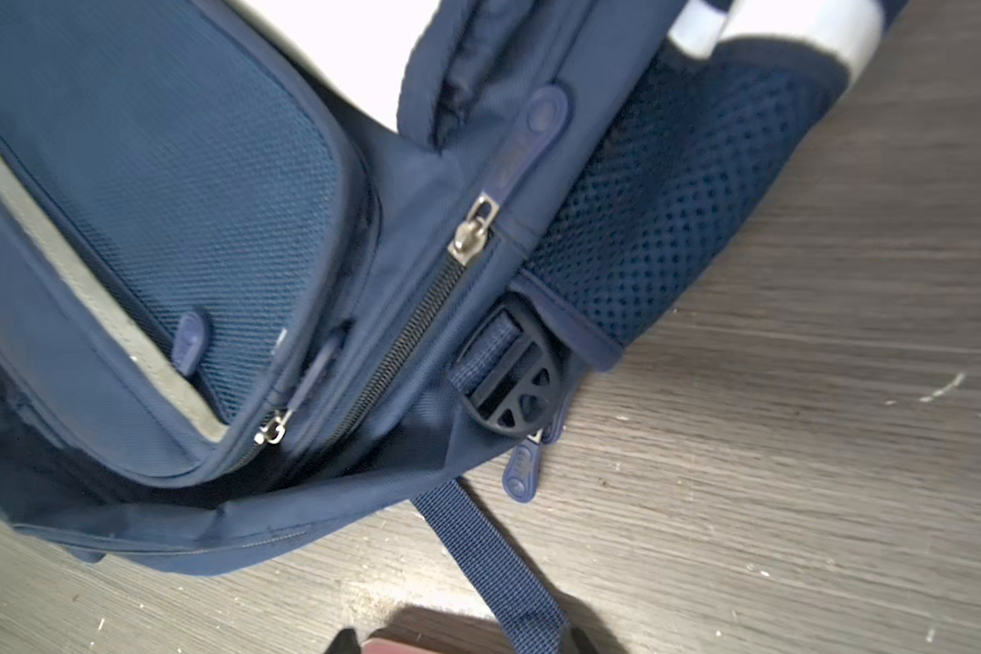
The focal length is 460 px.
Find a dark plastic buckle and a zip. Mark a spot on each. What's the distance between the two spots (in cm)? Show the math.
Dark plastic buckle: at (515, 399), depth ≈ 13.0 cm
Zip: at (542, 120), depth ≈ 11.3 cm
Gap in the image plane ≈ 6.5 cm
Depth gap = 13.0 - 11.3 = 1.7 cm
Total distance = √(gap in the image plane² + depth gap²) = √(6.5² + 1.7²) = 6.7 cm
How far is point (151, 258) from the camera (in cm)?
16.1
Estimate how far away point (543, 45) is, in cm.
11.1
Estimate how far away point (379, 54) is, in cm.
12.3
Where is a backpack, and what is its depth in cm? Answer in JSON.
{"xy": [244, 306], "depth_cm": 14.4}
